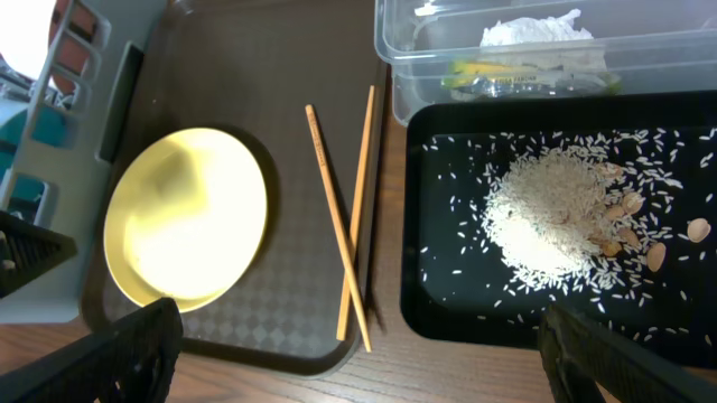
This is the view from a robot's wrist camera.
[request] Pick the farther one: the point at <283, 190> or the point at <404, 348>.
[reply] point at <283, 190>
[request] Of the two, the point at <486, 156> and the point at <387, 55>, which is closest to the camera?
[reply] point at <387, 55>
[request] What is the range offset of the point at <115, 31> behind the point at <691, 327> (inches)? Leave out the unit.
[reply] 5.9
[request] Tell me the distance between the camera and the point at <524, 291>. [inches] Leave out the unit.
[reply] 11.2
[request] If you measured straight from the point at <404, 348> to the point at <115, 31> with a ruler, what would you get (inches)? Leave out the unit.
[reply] 17.8
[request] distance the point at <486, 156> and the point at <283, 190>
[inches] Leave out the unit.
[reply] 7.6
